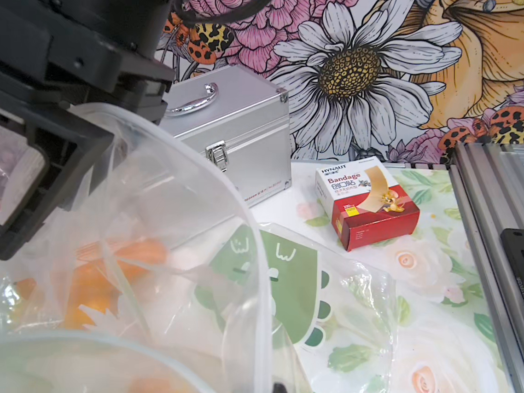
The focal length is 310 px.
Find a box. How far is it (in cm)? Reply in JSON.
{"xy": [371, 209], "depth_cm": 44.0}
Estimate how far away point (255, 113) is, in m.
0.43
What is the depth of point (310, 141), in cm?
65.1
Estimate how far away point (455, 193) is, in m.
0.51
